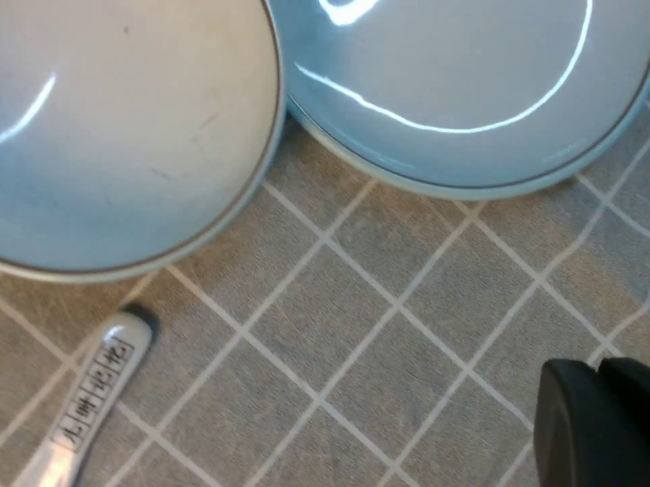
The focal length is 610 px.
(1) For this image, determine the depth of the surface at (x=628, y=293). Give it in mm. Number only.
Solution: 258
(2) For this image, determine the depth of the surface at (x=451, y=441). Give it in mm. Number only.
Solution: 243
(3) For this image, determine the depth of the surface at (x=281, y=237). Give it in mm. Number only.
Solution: 240
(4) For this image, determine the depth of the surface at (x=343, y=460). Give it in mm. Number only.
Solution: 237
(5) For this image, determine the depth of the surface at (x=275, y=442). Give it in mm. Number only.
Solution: 234
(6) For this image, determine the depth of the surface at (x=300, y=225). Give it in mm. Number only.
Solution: 242
